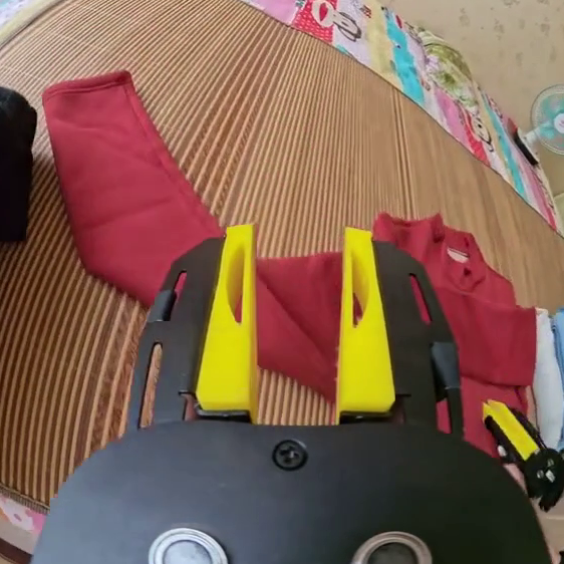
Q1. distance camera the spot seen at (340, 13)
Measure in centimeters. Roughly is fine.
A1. about 61 centimeters

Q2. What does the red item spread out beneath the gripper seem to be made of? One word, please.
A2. Fabric

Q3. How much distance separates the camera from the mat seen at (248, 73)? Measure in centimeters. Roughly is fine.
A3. about 39 centimeters

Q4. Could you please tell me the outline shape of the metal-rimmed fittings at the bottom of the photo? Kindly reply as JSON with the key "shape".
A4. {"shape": "circular"}

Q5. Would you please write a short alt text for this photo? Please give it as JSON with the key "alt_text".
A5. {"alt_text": "A black gripper with yellow fingers held over a red garment spread on a brown striped mat, with a second gripper at the right."}

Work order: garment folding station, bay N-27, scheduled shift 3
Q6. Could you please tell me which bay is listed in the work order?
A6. The bay listed is N-27.

